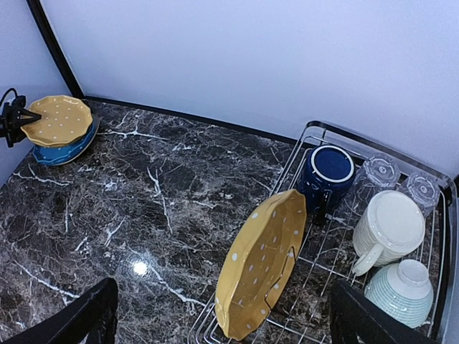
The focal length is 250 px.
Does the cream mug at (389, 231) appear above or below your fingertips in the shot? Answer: above
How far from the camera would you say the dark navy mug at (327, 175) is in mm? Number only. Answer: 338
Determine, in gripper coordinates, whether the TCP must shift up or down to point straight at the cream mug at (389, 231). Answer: down
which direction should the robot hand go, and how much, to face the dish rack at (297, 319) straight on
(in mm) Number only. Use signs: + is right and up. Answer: 114, -254
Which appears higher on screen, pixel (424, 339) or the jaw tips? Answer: the jaw tips
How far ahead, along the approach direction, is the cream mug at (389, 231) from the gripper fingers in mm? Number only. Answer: 152
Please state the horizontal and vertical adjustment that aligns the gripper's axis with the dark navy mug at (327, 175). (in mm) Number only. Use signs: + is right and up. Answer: 152, -62
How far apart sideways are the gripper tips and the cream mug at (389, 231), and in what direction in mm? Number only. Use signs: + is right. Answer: 227
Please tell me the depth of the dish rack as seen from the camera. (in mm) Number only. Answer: 319
